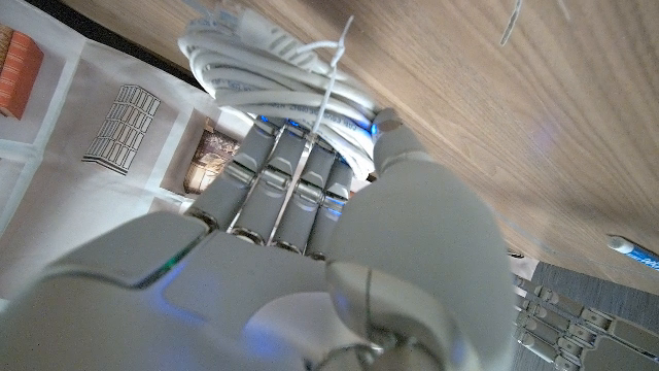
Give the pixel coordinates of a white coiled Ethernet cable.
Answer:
[270, 70]

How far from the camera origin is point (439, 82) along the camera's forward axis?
197 millimetres

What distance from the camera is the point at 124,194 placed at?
37.4 centimetres

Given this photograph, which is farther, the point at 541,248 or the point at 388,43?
the point at 541,248

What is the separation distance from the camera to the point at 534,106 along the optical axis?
17.8cm

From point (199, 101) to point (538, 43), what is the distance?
0.455m

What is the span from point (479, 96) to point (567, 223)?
33.2cm

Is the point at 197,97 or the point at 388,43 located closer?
the point at 388,43

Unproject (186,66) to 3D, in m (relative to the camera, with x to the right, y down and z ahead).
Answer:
(-0.240, -0.200, 0.396)

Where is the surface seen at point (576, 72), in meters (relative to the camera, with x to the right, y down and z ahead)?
(0.156, -0.068, 0.142)

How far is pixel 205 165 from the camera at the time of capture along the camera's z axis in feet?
1.395

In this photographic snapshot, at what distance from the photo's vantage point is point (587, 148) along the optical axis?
7.75 inches

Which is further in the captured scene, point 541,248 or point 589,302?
point 589,302

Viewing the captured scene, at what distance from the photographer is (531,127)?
201mm

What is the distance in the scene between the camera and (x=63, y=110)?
0.361m

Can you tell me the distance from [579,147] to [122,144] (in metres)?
0.578

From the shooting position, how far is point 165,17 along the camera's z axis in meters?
0.278

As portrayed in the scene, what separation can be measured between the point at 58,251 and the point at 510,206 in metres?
0.739
